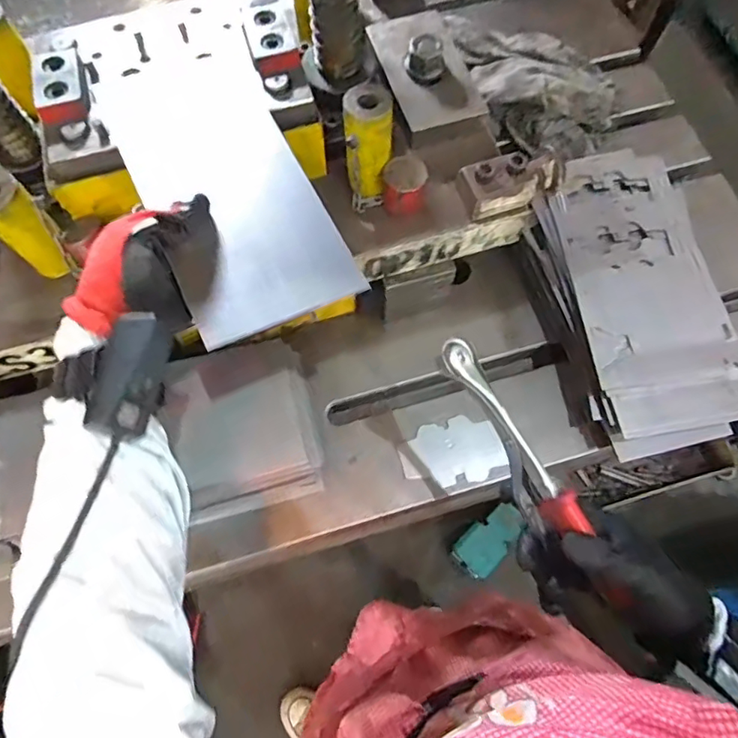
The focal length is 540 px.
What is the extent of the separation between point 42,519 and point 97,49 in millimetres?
405

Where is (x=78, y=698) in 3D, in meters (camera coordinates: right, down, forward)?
(-0.141, 0.160, 0.261)

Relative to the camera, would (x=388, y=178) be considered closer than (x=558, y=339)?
Yes

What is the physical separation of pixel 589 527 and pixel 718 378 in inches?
10.78

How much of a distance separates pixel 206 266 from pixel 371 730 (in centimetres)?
39.4

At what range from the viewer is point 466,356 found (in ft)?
1.21

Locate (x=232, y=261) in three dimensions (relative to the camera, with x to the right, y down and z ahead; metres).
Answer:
(-0.096, -0.076, 0.380)

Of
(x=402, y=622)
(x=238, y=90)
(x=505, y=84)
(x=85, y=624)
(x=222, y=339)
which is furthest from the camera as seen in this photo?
(x=505, y=84)

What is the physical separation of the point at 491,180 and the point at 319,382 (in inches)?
10.39

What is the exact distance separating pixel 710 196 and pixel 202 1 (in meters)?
0.63

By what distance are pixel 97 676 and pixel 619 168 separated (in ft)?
2.19

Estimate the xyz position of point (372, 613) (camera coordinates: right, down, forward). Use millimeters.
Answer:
(5, 361, 791)

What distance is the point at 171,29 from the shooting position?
482mm

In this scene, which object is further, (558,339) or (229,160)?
(558,339)

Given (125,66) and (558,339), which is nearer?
(125,66)

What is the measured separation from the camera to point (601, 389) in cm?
52.2

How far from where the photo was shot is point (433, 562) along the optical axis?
1355 millimetres

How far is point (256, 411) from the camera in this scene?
48.8cm

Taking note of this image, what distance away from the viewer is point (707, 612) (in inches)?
14.19

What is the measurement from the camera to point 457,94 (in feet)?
1.72

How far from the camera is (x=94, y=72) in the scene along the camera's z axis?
1.510 feet

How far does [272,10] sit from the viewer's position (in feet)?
1.55

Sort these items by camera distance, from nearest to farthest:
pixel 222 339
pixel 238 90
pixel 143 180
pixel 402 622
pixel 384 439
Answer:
pixel 222 339
pixel 143 180
pixel 238 90
pixel 384 439
pixel 402 622
